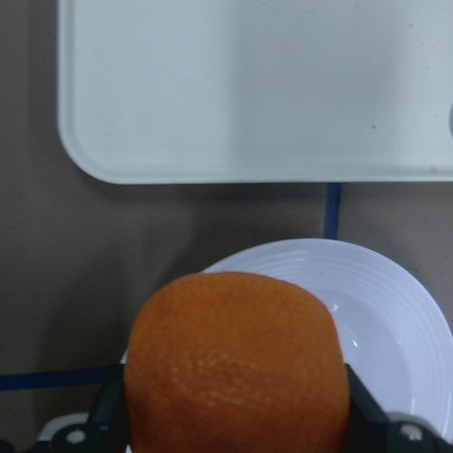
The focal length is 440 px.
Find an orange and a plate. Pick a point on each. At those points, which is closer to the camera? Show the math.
Orange: at (234, 370), depth ≈ 13.1 cm
Plate: at (395, 339), depth ≈ 25.5 cm
Comparison: 13.1 < 25.5
Answer: orange
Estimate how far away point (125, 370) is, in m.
0.145
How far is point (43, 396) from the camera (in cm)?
24.6
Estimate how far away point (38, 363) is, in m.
0.242
